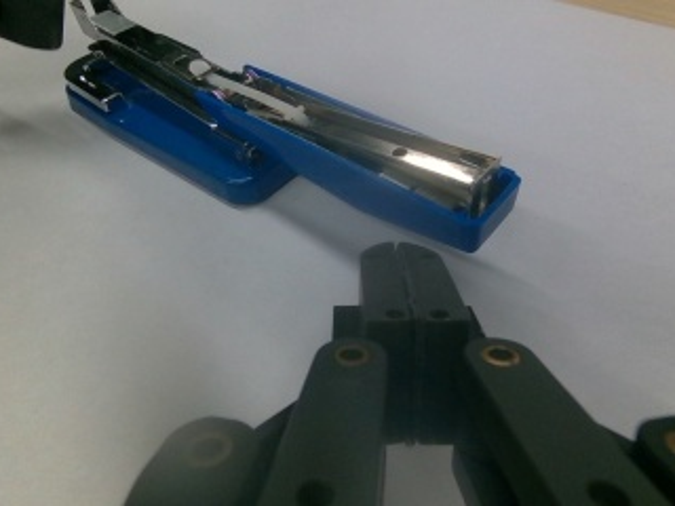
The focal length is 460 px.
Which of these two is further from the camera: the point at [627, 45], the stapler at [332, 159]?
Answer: the point at [627, 45]
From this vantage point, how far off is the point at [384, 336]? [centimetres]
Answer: 7.5 cm
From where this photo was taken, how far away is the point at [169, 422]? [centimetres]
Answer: 12.1 cm
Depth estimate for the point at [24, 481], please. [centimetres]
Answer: 11.5 cm
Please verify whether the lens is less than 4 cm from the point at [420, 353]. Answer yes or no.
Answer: no
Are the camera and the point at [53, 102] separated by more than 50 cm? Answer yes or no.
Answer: no
